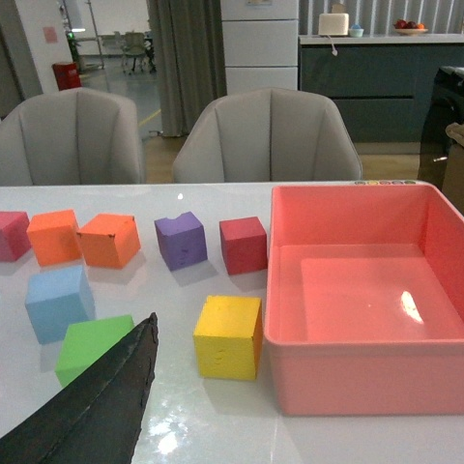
**Which side would I find the yellow cube at x=227, y=335 on relative to my fingers, left or right? Return JSON.**
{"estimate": "left"}

**What's the depth of the yellow cube at x=227, y=335 in this frame (cm)? Return JSON.**
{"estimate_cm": 37.2}

